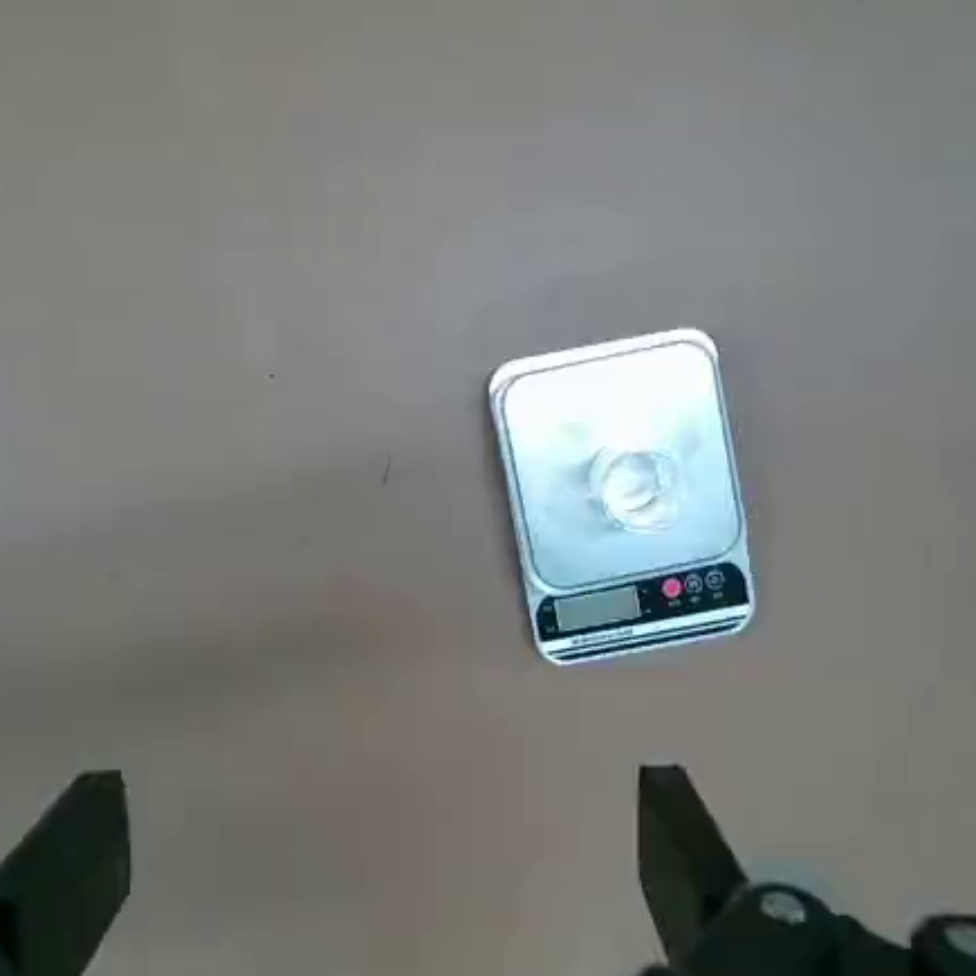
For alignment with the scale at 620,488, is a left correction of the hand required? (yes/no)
No.

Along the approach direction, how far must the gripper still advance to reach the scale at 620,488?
0.400 m.

